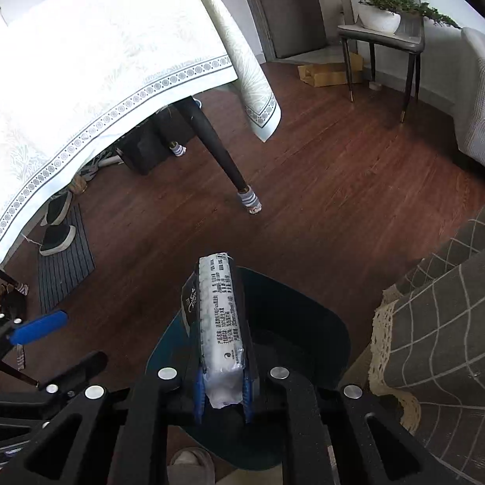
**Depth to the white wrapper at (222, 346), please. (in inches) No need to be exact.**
4 in

